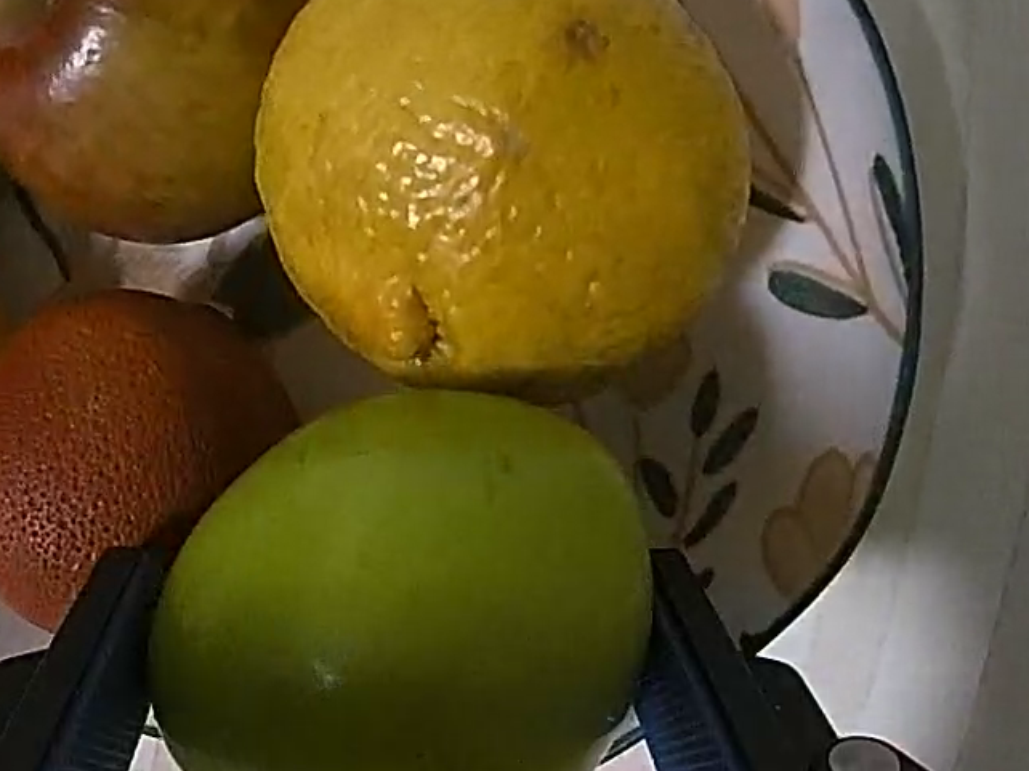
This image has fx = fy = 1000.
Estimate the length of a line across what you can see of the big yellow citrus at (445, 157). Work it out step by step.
Physical size ≈ 5.7 cm
Opposite edges: (258, 164), (749, 147)
Size in the image = √((749 - 258)² + (164 - 147)²) = 491 px
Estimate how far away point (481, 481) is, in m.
0.093
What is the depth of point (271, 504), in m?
0.098
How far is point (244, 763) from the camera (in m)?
0.090
